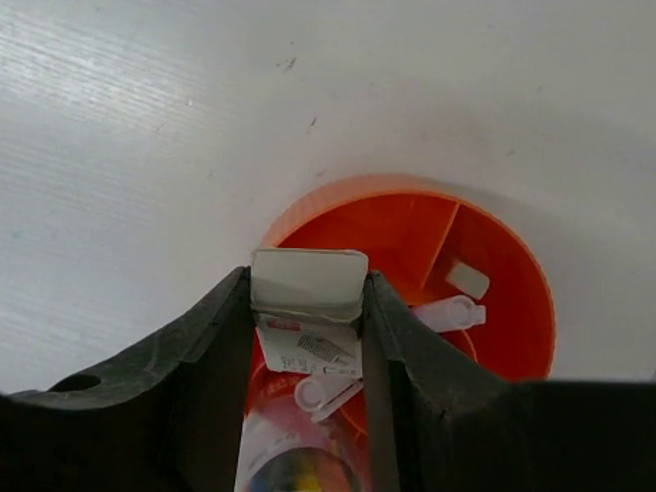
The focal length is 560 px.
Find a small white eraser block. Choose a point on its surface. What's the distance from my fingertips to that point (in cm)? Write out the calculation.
Where the fingertips would meet: pixel (306, 282), depth ≈ 14.9 cm
Small white eraser block: pixel (467, 278), depth ≈ 26.3 cm
Ahead = object depth - fingertip depth = 26.3 - 14.9 = 11.4 cm
Right of the fingertips ≈ 7.1 cm
Down from the fingertips ≈ 1.3 cm
Straight-line distance = √(ahead² + right² + down²) = √(11.4² + 7.1² + 1.3²) = 13.5 cm
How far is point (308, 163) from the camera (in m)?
0.33
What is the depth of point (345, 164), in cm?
33.2
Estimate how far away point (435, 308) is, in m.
0.20
